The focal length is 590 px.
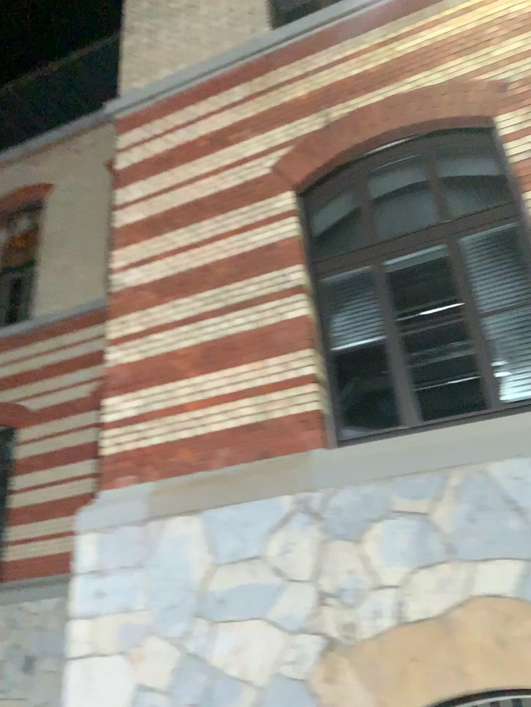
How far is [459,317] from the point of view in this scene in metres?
4.38

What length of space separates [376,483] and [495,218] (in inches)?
90.2

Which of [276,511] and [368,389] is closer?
[276,511]

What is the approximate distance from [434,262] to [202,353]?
78.6 inches

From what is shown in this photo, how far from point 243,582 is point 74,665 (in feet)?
4.59

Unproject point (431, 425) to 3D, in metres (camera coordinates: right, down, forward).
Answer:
(1.16, 0.55, 4.11)

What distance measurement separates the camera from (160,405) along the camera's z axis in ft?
15.9

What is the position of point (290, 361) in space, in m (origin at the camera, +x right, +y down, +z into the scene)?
(0.20, 0.12, 4.51)

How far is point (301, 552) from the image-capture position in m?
3.76

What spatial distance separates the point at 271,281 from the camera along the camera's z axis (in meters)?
4.89

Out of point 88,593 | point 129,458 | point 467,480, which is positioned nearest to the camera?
point 467,480

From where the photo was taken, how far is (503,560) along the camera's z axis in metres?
3.27

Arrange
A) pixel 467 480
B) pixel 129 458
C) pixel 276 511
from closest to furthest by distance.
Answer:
1. pixel 467 480
2. pixel 276 511
3. pixel 129 458

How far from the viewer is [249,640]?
12.0 feet

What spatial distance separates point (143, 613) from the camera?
13.2 ft

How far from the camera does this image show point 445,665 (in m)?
3.18

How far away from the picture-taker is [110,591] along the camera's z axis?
421cm

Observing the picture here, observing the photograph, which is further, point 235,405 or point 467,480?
point 235,405

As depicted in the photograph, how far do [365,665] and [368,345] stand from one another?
7.22ft

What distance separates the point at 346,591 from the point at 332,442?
103 centimetres

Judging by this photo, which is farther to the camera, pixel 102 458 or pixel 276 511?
pixel 102 458

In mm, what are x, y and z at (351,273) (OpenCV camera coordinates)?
(716, -600, 4867)

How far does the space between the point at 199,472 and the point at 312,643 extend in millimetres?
1447
